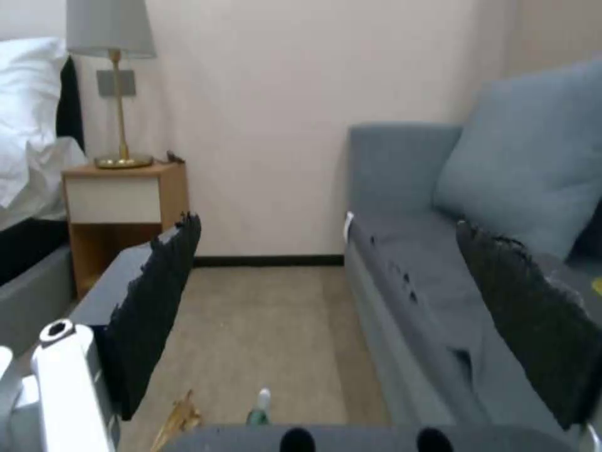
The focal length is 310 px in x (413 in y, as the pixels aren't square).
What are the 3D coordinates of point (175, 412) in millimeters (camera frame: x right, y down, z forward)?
(-325, 357, 784)

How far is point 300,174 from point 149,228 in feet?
2.556

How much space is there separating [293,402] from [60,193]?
1.165m

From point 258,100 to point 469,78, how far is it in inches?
41.54

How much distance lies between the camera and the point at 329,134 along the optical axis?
1552 millimetres

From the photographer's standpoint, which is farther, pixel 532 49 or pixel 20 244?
pixel 532 49

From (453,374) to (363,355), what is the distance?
605 mm

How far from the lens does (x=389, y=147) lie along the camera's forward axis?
141.1 cm

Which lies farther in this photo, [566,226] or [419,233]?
[419,233]

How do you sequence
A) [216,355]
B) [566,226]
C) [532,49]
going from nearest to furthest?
[566,226]
[216,355]
[532,49]

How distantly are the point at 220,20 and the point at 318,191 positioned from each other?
777 mm

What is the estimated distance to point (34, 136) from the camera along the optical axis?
3.947ft

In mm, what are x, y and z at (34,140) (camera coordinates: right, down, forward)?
(-1052, -259, 1193)

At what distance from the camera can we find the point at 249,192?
62.84 inches

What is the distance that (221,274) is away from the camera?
158.9cm

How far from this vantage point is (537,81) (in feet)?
3.263

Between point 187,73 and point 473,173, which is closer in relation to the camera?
point 473,173

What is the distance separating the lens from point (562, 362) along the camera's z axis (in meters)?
0.074

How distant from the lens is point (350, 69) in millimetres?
1492

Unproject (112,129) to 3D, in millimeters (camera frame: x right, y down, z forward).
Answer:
(-943, -369, 1509)

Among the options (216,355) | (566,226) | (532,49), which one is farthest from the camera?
(532,49)

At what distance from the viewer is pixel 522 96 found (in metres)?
1.030

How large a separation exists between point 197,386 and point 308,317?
0.486 meters
